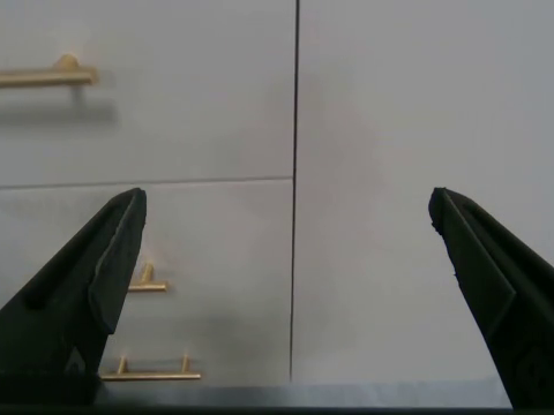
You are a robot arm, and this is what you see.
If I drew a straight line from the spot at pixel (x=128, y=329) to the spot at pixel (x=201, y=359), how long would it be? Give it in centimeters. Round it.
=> Approximately 13 cm.
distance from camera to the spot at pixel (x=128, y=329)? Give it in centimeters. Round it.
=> 47 cm.
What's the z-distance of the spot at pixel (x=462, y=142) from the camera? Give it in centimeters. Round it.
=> 29 cm.
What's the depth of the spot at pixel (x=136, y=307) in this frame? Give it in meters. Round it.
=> About 0.44 m from the camera.
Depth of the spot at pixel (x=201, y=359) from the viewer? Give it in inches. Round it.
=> Estimated at 22 in.
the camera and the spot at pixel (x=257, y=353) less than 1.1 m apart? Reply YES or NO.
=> YES
